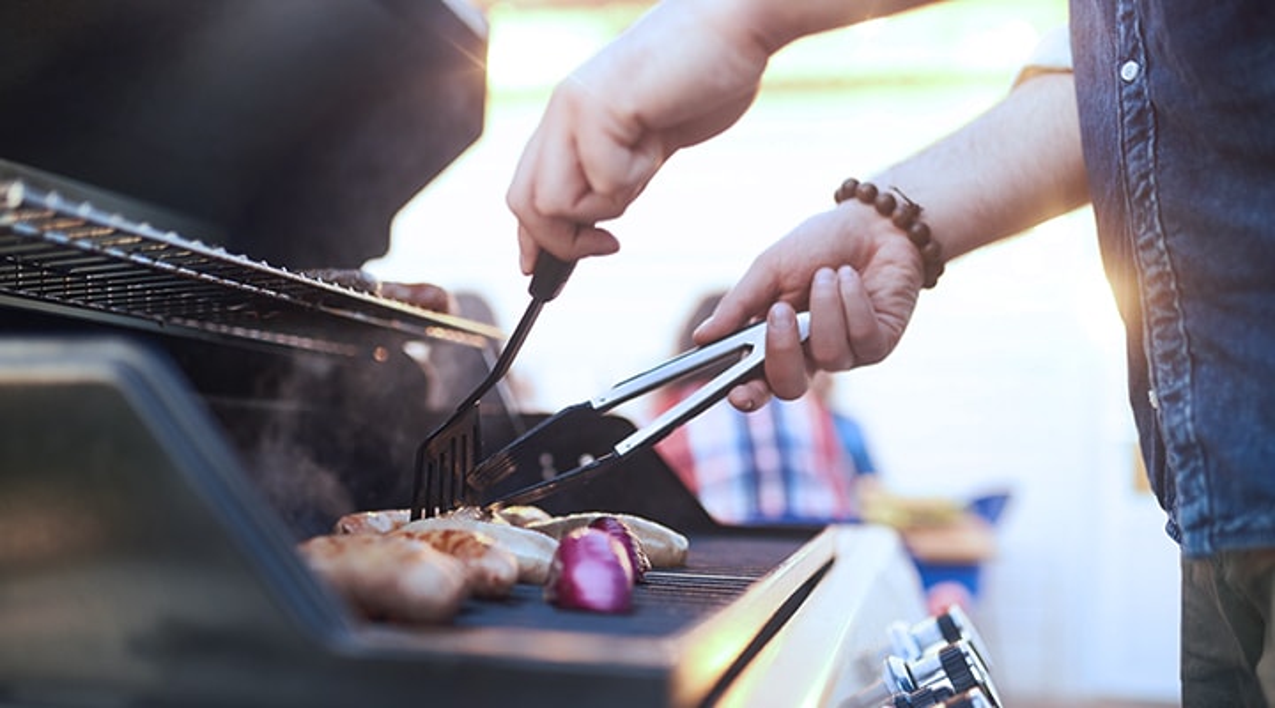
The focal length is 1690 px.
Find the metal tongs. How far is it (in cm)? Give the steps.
Location: (618, 395)
Edge pixels: (470, 498), (806, 321)
Apparent size = √((806 − 470)² + (498 − 321)²) = 380 px
Real size ≈ 24.2 cm
Depth = focal length × real size / apparent size = 1690 × 24.2 / 380 = 107.6 cm
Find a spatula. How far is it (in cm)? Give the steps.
Location: (461, 423)
Edge pixels: (415, 519), (556, 261)
Apparent size = √((556 − 415)² + (519 − 261)²) = 294 px
Real size ≈ 18.8 cm
Depth = focal length × real size / apparent size = 1690 × 18.8 / 294 = 108.1 cm
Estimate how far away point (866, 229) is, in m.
1.190
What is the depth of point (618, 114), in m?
0.906
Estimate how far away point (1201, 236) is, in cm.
87.5
